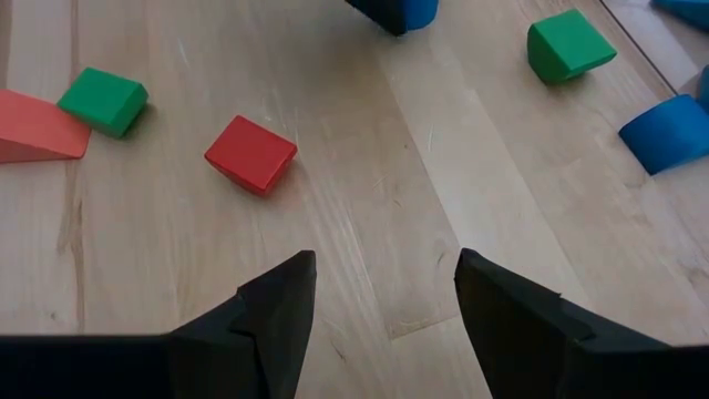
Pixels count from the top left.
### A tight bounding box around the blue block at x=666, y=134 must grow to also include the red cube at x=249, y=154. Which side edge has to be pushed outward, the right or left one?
Left.

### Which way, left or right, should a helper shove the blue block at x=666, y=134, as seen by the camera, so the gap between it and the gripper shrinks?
Left.

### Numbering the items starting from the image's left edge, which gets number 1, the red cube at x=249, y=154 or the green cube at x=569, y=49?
The red cube.

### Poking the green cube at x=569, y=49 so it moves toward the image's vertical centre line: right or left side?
Right.

